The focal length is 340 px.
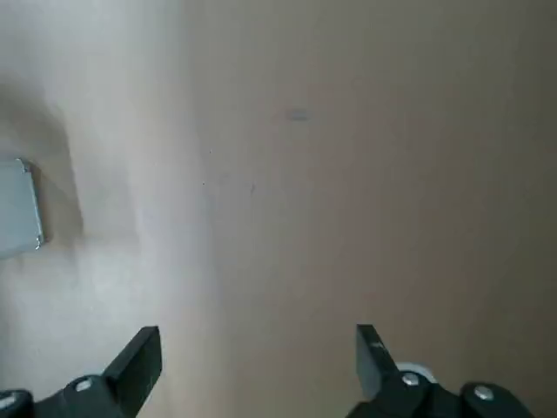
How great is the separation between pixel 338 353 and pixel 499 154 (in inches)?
17.61

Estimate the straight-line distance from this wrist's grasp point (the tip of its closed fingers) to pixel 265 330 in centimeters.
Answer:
50.0

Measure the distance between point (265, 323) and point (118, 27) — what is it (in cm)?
57.4

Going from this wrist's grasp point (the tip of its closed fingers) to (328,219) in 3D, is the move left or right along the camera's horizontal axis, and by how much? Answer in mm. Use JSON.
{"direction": "right", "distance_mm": 94}

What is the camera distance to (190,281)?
0.62 meters

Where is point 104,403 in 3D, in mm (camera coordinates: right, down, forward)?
(-46, 51, 88)

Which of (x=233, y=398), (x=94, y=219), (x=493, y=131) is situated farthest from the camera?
(x=233, y=398)

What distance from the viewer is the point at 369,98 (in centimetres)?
55.8

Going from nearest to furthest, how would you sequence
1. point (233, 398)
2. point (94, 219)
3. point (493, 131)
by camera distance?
point (493, 131) < point (94, 219) < point (233, 398)

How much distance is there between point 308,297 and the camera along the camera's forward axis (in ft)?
2.01

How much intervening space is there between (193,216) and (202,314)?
18.6 centimetres

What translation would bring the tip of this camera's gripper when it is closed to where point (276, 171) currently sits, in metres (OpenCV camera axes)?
(0.003, -0.122, 0.427)

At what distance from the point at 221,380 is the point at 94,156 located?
477mm

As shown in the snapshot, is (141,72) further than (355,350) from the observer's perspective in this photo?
No

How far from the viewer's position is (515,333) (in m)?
0.60

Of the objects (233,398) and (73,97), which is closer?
(73,97)

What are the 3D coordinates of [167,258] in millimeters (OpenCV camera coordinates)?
(-205, 87, 614)

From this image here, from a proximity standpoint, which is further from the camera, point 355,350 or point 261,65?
point 355,350

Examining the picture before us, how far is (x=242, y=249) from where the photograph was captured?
60.5 centimetres

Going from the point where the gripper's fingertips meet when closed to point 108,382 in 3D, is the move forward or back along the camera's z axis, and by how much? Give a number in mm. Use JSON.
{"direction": "back", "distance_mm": 52}

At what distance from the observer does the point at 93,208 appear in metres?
0.61

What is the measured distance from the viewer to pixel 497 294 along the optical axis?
1.955 ft

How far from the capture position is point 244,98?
0.57m

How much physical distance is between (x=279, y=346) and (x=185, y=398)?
0.22 metres

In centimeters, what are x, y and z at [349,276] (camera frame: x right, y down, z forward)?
(12.5, 11.8, 60.3)

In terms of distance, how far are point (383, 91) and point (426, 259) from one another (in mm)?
298

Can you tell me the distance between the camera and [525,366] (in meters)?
0.61
